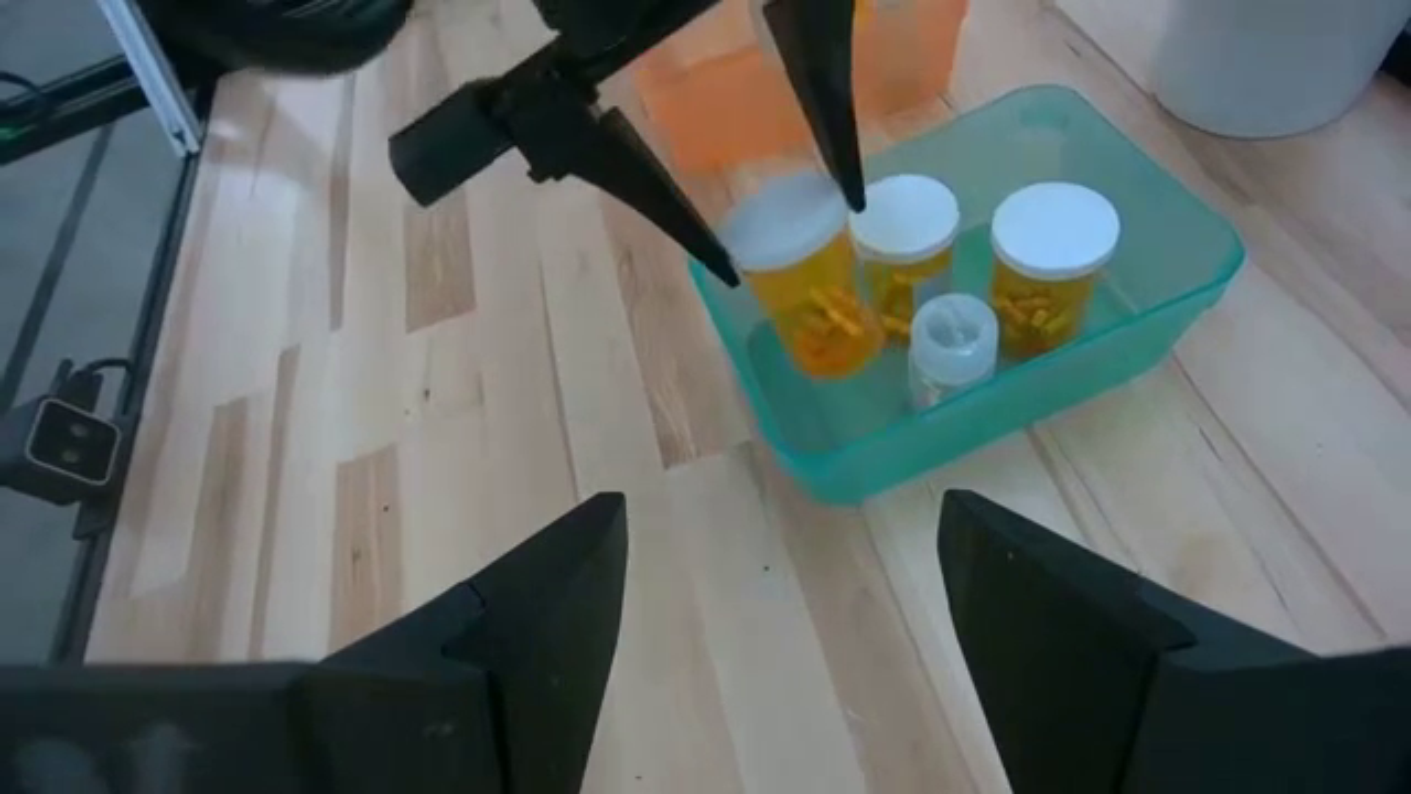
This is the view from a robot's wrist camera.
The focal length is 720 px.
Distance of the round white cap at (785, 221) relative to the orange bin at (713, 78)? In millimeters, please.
About 182 millimeters, straight-line.
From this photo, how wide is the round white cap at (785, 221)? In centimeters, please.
Looks like 4.1 centimeters.
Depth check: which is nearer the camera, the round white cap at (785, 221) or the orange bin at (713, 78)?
The round white cap sits closer.
